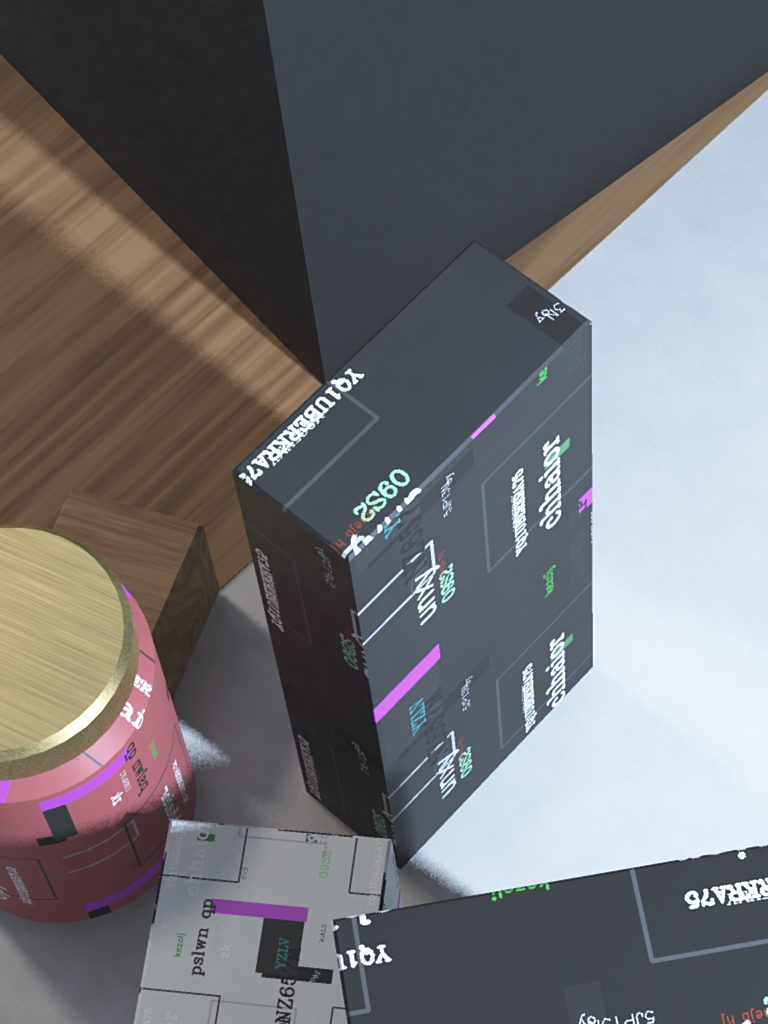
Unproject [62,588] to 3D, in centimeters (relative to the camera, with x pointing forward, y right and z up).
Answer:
(67.5, -8.1, -1.9)

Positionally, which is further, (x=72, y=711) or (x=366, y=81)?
(x=366, y=81)

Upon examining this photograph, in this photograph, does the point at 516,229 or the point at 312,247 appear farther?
the point at 516,229

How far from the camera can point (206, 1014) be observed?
2.146ft

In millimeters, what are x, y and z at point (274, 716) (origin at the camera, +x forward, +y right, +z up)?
(774, -31, -59)

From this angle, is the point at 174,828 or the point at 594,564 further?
the point at 594,564

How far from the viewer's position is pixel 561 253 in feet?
2.77

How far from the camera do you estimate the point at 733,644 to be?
77.5 centimetres

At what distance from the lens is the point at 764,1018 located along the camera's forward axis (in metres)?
0.54

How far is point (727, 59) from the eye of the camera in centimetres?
85.2

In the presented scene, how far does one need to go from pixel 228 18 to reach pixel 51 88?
0.624ft

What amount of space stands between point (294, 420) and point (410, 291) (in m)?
0.22

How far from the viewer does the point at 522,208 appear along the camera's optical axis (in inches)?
32.70

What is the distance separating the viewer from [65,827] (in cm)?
68.7

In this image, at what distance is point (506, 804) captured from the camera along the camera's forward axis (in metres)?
0.76

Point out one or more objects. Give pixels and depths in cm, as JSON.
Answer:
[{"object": "box", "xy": [430, 547], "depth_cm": 62.4}]

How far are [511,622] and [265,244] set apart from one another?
0.513ft

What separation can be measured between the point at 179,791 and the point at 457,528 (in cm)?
14.3
